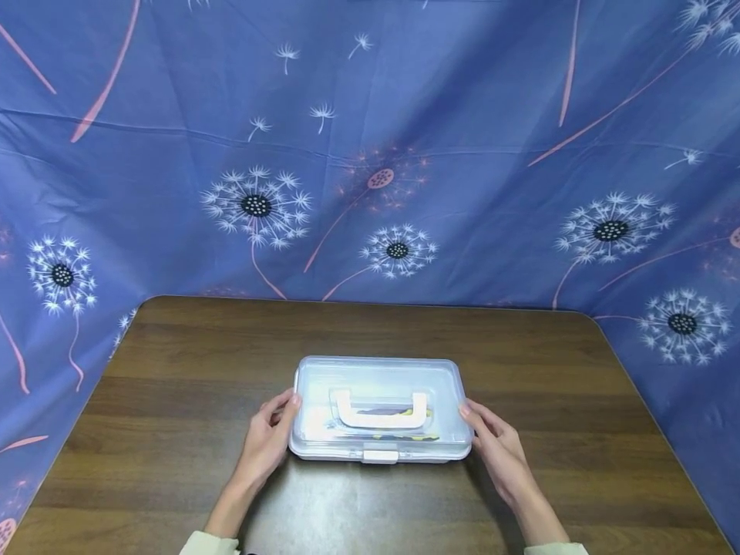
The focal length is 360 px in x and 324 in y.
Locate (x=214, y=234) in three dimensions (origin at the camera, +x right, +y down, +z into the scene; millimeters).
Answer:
(-277, -84, 613)

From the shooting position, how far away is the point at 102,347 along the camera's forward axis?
60.8cm

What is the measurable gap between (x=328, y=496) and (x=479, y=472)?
0.246m

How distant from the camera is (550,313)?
34.33 inches

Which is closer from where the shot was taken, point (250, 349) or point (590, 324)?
point (250, 349)

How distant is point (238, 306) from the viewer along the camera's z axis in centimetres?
78.2

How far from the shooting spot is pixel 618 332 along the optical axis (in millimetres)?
808

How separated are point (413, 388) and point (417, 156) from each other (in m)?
0.378

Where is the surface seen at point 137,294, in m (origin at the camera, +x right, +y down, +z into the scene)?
(-0.478, 0.039, 0.696)

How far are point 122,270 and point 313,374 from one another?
434 mm

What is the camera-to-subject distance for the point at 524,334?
31.38 inches

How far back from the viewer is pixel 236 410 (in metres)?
0.600

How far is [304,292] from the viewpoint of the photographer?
784 mm

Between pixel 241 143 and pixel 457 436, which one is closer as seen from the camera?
pixel 241 143

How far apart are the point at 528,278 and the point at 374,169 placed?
0.476 metres

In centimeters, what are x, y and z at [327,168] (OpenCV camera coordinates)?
(-6.1, -17.4, 51.0)

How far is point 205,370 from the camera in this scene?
0.645m

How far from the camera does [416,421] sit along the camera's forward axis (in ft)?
1.739

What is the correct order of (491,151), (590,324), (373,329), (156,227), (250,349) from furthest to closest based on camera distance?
(590,324) → (373,329) → (250,349) → (156,227) → (491,151)

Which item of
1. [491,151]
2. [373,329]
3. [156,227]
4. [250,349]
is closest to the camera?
[491,151]

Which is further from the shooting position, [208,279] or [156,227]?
[208,279]

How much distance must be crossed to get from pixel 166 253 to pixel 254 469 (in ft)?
1.475

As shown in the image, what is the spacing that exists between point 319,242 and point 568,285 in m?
0.556
